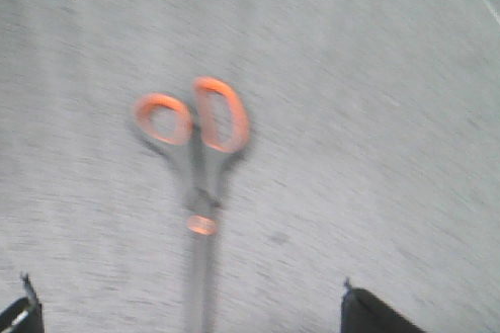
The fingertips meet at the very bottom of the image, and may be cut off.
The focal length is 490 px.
After a 400 millimeters push forward along its pointing axis, is the end effector still shy of the scissors located at (x=200, y=157)? Reply YES or NO.
Answer: NO
The scissors located at (x=200, y=157), left or right of the fingertips, and how much? (Unit: millimeters)
Answer: Maybe 7 millimeters right.
